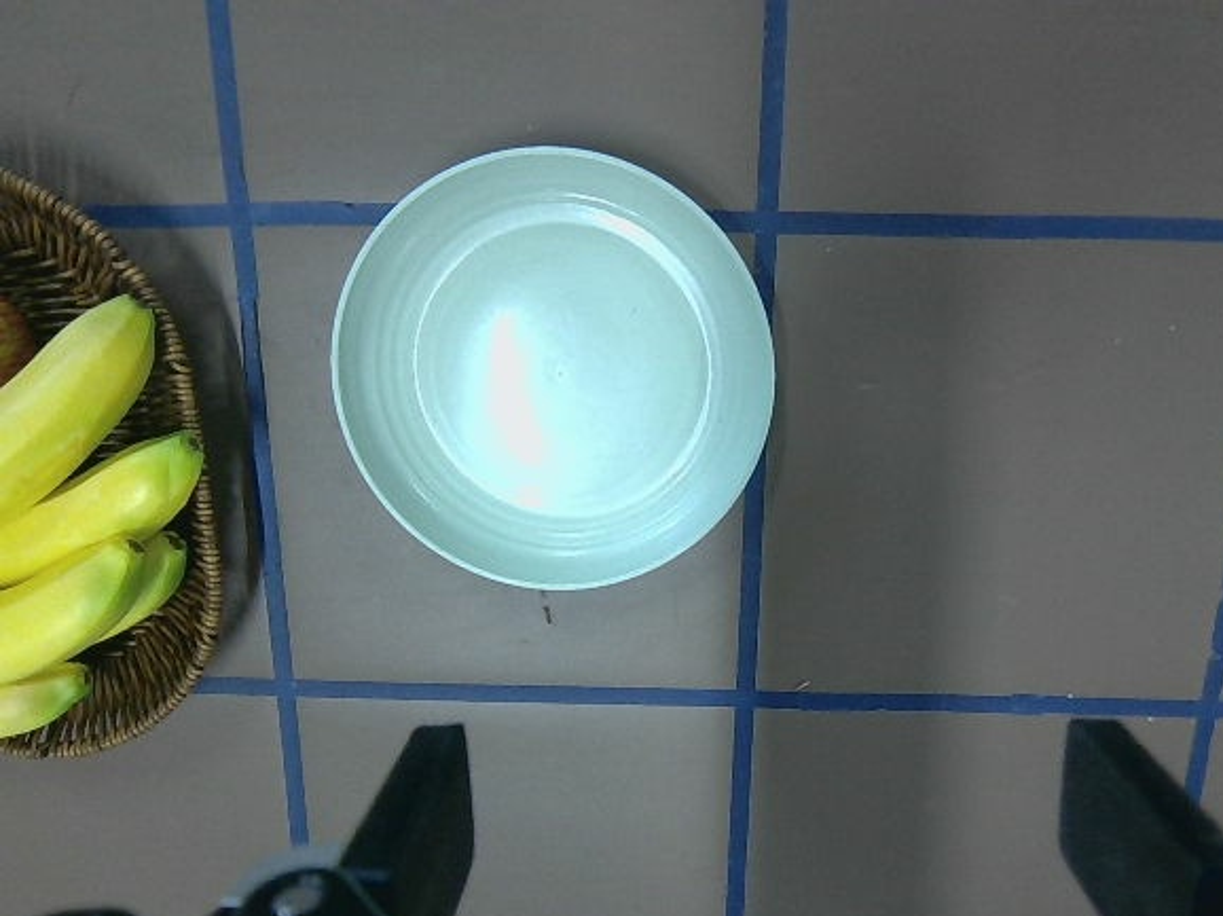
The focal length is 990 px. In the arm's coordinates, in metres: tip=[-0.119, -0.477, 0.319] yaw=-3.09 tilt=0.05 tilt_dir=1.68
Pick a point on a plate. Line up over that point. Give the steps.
Plate: pixel (553, 364)
Where the gripper would land: (731, 417)
Gap right in the picture: about -0.083 m
Gap up in the picture: about 0.024 m
Picture right, in the arm's axes = (cos(yaw), sin(yaw)) = (cos(-3.09), sin(-3.09)) = (-0.999, -0.052)
Picture up, in the arm's axes = (-sin(yaw), cos(yaw)) = (0.052, -0.999)
Move = gap right * picture right + gap up * picture up = -0.083 * (-0.999, -0.052) + 0.024 * (0.052, -0.999) = (0.084, -0.020) m
New position = tip + move = (-0.119, -0.477) + (0.084, -0.020) = (-0.035, -0.497) m
Distance to move = sqrt(0.084^2 + (-0.020)^2) = 0.086 m
Lined up to begin with (within 0.02 m)? 0.086 >= 0.02, so no
